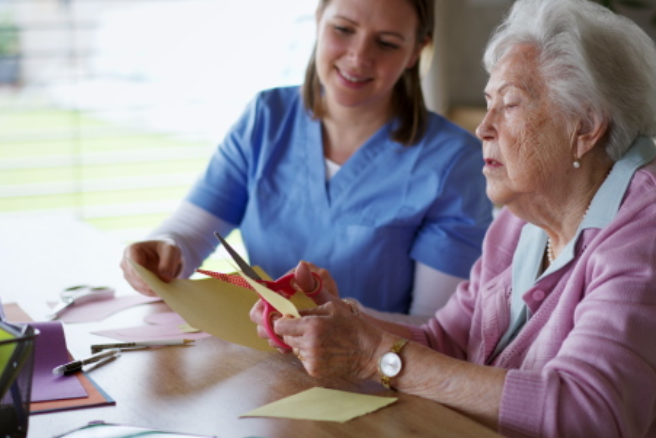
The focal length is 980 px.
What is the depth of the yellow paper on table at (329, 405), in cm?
122.2
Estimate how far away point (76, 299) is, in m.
1.804
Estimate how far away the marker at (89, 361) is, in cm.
136.2
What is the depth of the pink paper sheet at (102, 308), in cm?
174.4
